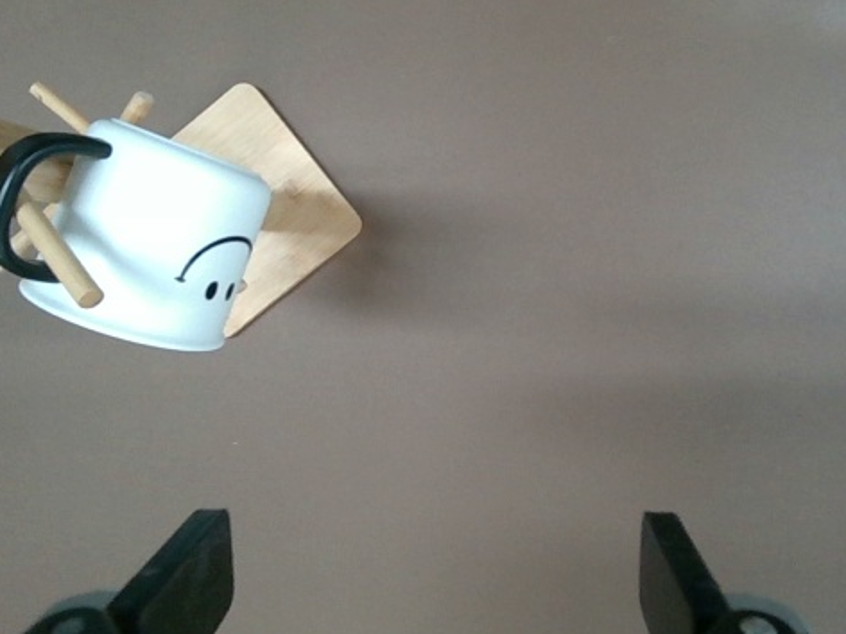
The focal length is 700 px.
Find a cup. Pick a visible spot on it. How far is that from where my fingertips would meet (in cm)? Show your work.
Where the fingertips would meet: at (437, 549), depth: about 16.4 cm
Cup: at (162, 221), depth: about 30.4 cm
Ahead = object depth - fingertip depth = 30.4 - 16.4 = 14.0 cm
Right of the fingertips: about -13.0 cm
Down from the fingertips: about -9.1 cm
Distance = sqrt(ahead^2 + right^2 + down^2) = sqrt(14.0^2 + (-13.0)^2 + (-9.1)^2) = 21.2 cm
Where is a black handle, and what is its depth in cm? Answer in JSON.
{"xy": [27, 153], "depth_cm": 27.2}
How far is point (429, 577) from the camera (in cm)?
59.8
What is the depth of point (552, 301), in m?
0.591
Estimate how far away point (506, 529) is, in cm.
59.6
